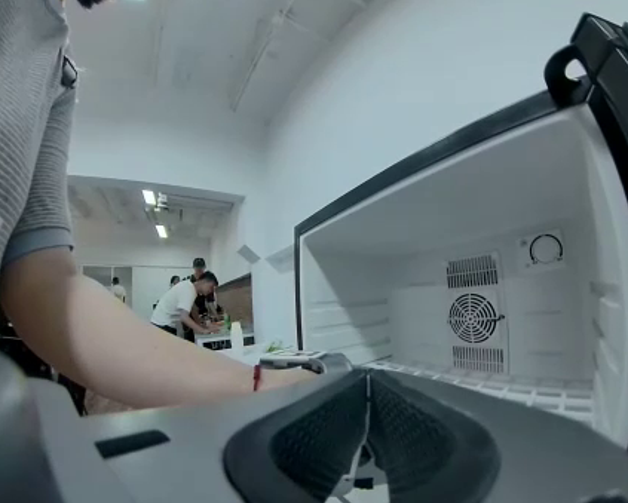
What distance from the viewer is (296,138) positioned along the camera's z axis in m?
1.822

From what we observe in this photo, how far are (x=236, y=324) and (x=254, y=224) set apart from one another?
1186mm

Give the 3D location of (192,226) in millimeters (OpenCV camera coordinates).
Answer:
(-3088, -645, 5589)

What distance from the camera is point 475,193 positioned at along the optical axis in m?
0.177

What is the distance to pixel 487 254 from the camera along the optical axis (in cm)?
27.7

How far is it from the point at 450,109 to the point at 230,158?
2.228 metres

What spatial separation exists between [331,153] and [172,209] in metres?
4.335

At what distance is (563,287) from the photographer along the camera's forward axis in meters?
0.175

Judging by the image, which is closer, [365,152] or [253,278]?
[365,152]

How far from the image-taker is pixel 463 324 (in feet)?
0.985

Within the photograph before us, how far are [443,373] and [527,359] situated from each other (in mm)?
152

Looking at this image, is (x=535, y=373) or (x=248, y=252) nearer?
(x=535, y=373)

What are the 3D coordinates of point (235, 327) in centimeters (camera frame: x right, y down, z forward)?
(-50.4, 46.4, 137.7)

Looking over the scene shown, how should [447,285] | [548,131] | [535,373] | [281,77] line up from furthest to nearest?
[281,77]
[447,285]
[535,373]
[548,131]

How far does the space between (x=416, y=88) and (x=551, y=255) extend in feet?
3.050

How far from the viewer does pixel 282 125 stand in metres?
2.185

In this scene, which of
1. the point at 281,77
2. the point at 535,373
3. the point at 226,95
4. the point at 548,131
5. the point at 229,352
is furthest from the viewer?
the point at 226,95

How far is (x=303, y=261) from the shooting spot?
371 mm

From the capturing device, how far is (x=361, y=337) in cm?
39.3

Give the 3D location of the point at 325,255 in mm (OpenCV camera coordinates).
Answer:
(20, 8, 389)

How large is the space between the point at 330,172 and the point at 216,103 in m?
2.034

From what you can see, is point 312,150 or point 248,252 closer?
point 312,150

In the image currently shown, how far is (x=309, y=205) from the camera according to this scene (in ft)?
4.954
